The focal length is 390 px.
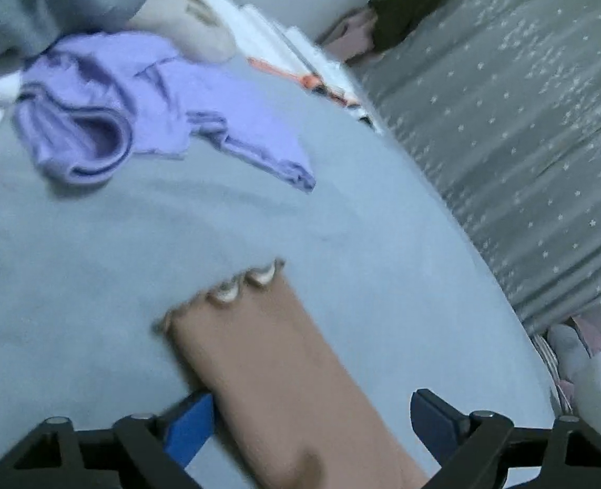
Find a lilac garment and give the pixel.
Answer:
[139, 113]

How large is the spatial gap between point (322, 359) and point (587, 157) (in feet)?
7.60

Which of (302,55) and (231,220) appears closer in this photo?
(231,220)

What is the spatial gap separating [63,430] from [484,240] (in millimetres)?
2301

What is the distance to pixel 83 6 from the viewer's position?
17.8 cm

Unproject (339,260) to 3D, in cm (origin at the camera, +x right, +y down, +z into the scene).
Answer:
(3.4, 1.3, 33.4)

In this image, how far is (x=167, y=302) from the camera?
166 mm

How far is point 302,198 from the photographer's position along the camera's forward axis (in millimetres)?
355

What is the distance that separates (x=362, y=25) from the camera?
1.93 m

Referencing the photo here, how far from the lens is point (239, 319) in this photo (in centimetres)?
18.3

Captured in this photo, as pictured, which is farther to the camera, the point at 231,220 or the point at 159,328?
the point at 231,220

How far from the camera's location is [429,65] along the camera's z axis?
209.6 cm

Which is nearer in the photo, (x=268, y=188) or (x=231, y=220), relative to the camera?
(x=231, y=220)

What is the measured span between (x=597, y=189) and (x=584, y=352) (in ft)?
3.04

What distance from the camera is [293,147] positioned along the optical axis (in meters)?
0.39

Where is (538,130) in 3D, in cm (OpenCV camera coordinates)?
(133.4, -69.9, 187.2)

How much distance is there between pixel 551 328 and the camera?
1955mm

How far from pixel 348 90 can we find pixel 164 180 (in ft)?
2.85
